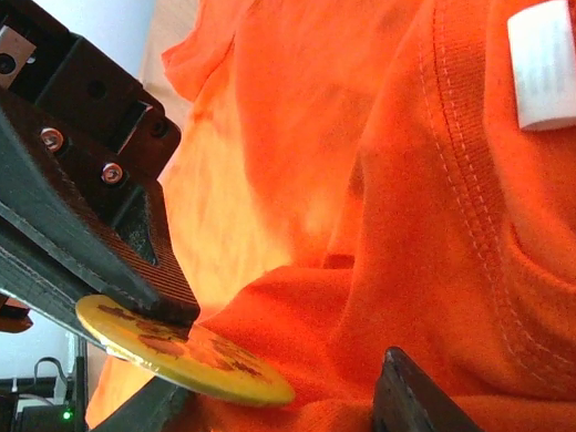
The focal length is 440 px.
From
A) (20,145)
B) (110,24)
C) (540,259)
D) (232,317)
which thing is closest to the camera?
(540,259)

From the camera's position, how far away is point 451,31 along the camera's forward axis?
11.1cm

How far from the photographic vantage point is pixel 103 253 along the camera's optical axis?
3.63 inches

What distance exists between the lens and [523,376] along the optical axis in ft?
0.272

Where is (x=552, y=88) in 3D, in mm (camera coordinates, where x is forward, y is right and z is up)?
(85, 52, 25)

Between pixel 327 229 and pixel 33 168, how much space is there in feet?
0.298

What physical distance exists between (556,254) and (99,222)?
0.315 ft

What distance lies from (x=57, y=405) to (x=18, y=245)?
562mm

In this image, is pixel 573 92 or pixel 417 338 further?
pixel 417 338

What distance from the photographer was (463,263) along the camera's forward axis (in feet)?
0.332

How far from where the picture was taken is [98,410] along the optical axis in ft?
1.465

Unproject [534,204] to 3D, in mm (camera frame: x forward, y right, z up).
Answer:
(83, 48, 2)

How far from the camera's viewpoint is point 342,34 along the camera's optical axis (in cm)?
16.4

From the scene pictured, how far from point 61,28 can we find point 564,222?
0.149 metres

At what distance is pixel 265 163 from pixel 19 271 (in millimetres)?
117

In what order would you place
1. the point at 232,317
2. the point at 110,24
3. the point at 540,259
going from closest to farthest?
the point at 540,259
the point at 232,317
the point at 110,24

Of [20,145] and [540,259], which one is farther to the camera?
[20,145]

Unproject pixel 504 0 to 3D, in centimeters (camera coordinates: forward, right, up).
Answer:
(9.8, 5.0, 4.9)

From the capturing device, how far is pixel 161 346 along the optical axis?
0.078 m

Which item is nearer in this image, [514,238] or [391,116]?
[514,238]

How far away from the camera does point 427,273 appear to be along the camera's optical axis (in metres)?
0.110

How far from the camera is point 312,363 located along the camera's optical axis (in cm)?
11.8

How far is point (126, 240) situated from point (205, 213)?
136mm
